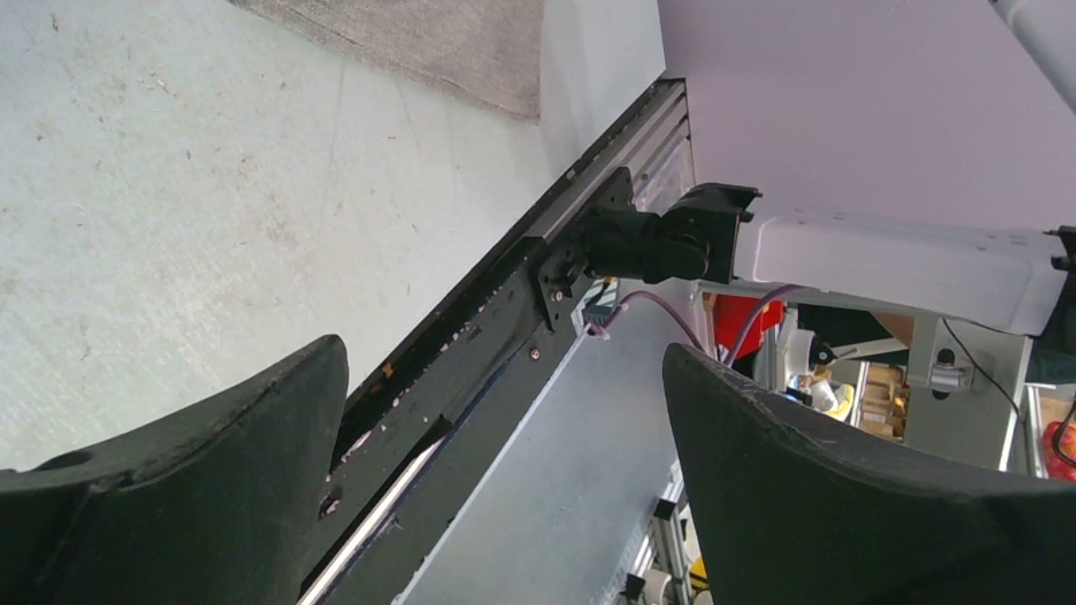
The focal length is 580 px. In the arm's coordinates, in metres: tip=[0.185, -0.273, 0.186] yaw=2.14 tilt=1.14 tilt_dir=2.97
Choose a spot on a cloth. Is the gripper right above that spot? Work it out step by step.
Cloth: pixel (433, 19)
Where the gripper would land: (168, 294)
Offset right in the image ≈ 0.173 m
Offset up in the image ≈ 0.153 m
Image right, in the arm's axes = (cos(yaw), sin(yaw)) = (cos(2.14), sin(2.14)) = (-0.539, 0.842)
Image up, in the arm's axes = (-sin(yaw), cos(yaw)) = (-0.842, -0.539)
Move = offset right * image right + offset up * image up = 0.173 * (-0.539, 0.842) + 0.153 * (-0.842, -0.539) = (-0.222, 0.063) m
Goal = tip + move = (0.185, -0.273) + (-0.222, 0.063) = (-0.037, -0.210) m
Distance to move = sqrt((-0.222)^2 + 0.063^2) = 0.231 m
Lined up (within 0.02 m)? 0.231 >= 0.02, so no
